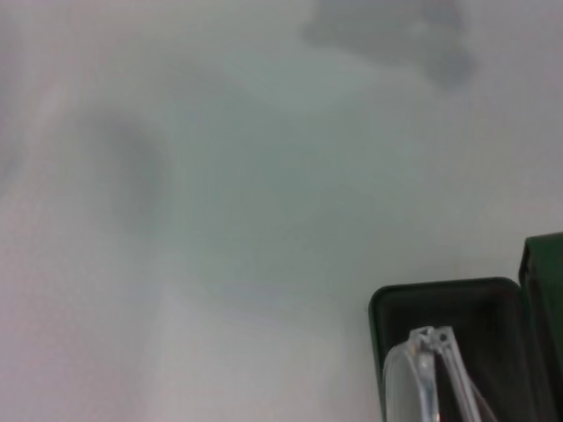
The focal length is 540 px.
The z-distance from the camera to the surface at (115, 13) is twelve inches.
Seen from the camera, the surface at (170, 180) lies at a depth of eleven inches.
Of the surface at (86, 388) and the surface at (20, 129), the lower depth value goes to the surface at (86, 388).
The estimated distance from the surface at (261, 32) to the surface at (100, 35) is four inches.
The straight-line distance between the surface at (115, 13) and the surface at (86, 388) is eight inches.
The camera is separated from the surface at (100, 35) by twelve inches.
